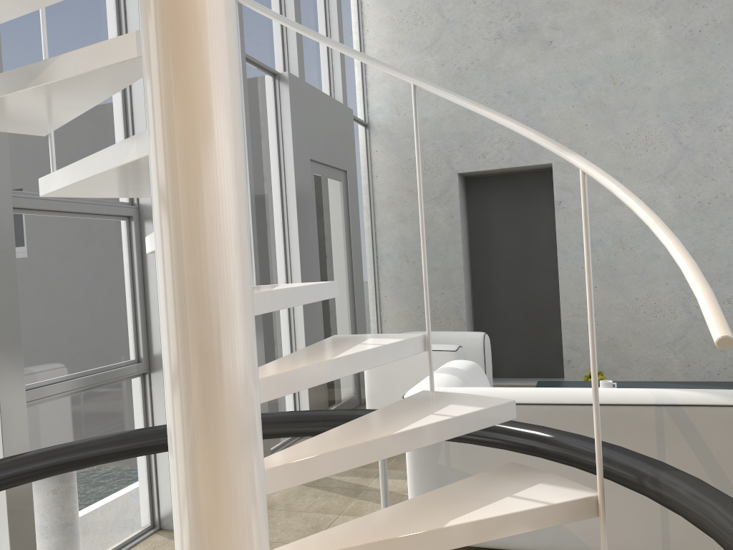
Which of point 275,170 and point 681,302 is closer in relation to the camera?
point 275,170

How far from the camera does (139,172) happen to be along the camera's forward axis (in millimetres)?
1717

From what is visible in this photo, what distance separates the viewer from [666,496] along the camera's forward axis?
1528 millimetres

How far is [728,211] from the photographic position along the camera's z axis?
18.1ft

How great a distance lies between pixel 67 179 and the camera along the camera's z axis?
188 centimetres

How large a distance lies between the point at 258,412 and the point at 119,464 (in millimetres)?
1947

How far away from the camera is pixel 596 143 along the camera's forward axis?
19.2ft

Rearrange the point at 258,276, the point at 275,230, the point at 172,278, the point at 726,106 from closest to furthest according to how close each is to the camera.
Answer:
the point at 172,278 → the point at 258,276 → the point at 275,230 → the point at 726,106

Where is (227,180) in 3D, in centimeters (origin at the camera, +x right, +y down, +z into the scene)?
(-29, -20, 131)

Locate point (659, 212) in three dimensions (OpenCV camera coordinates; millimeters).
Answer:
(2626, -561, 5687)

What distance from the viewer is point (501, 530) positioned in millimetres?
1606

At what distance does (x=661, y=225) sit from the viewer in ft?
4.44

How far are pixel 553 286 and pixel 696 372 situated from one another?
1.49 meters

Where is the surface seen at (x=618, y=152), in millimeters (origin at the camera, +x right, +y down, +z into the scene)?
(2298, -1118, 5780)

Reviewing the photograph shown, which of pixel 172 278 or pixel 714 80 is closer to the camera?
pixel 172 278

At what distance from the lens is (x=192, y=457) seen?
1.29 meters

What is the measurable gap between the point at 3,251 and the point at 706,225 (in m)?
5.40

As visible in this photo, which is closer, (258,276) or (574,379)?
(258,276)

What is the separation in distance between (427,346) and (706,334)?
4408mm

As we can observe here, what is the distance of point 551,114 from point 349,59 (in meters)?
2.02

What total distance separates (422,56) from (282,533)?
16.0 ft

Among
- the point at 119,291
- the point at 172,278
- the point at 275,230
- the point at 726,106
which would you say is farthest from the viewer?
the point at 726,106

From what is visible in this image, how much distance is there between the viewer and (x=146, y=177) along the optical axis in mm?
1809
